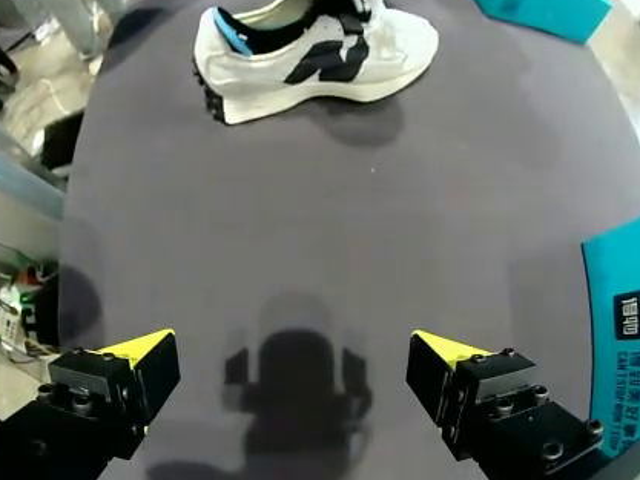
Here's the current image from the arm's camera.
the point at (x=57, y=85) or the point at (x=362, y=263) in front = The point at (x=362, y=263)
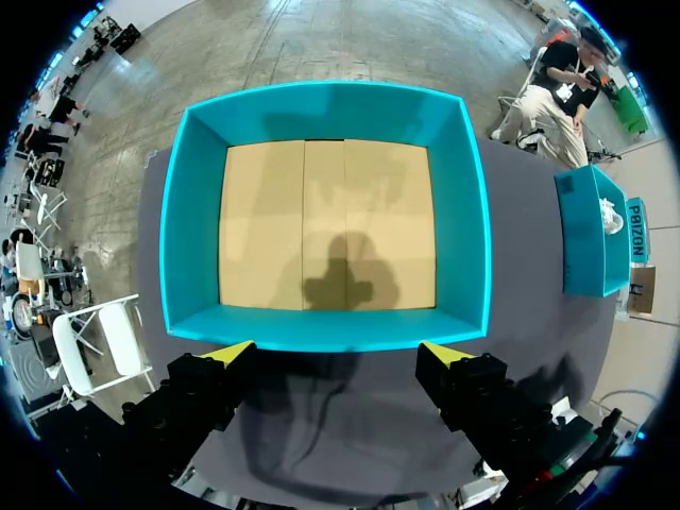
the point at (x=259, y=434) or the empty box at pixel (x=191, y=213) in front = The empty box at pixel (x=191, y=213)
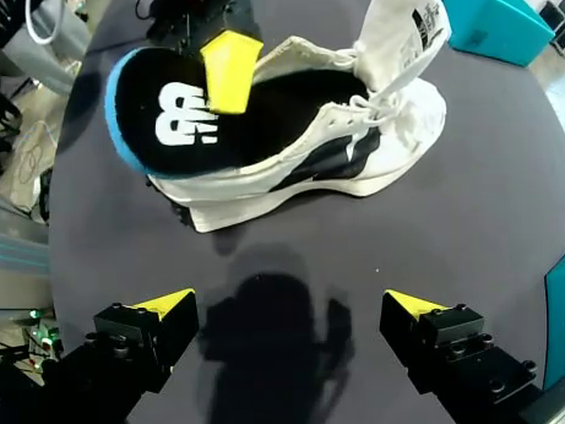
the blue-edged insole at pixel (x=161, y=114) or the point at (x=482, y=153) in front = The blue-edged insole at pixel (x=161, y=114)
